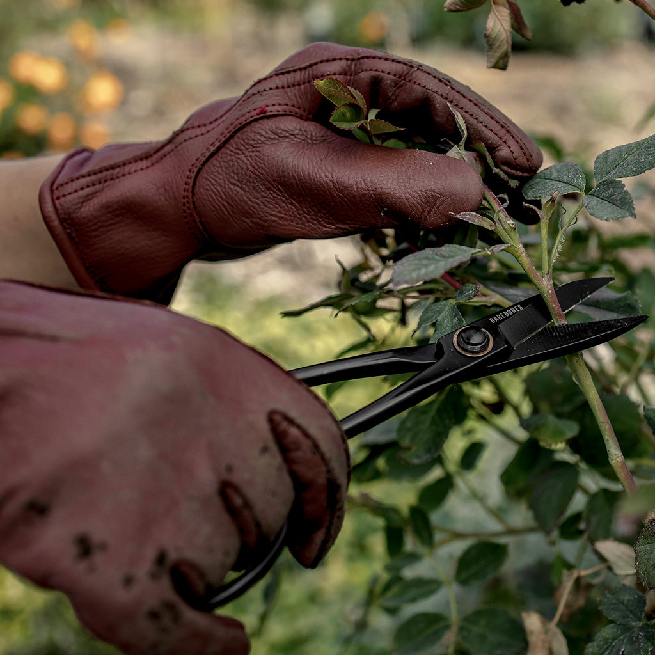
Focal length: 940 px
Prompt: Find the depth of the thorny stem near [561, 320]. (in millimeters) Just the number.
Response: 330

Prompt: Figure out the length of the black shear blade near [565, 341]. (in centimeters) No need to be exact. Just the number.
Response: 6

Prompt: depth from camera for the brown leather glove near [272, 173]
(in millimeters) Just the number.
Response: 382

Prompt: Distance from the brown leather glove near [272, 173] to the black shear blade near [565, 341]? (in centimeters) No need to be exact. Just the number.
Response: 14

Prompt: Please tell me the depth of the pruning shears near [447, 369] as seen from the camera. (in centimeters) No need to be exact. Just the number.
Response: 35

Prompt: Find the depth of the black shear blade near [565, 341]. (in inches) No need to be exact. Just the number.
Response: 13

